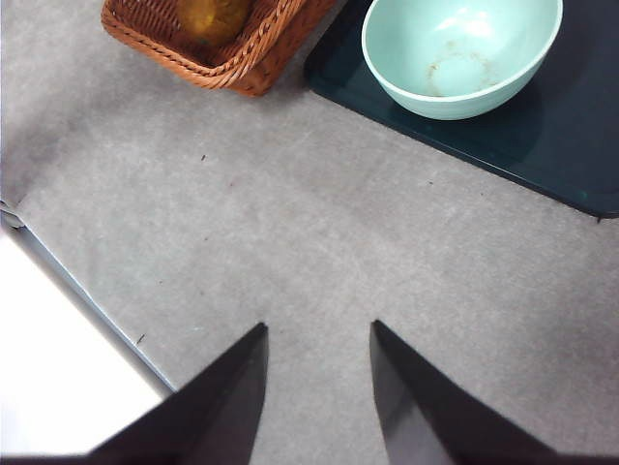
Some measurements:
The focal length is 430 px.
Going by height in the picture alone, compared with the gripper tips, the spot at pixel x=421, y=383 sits lower.
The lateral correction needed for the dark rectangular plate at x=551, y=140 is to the right.
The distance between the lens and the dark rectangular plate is 287 mm.
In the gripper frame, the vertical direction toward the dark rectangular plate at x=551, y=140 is up.
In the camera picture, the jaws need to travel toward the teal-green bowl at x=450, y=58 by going up.
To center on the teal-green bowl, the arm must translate right.
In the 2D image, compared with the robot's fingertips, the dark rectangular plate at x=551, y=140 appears higher.
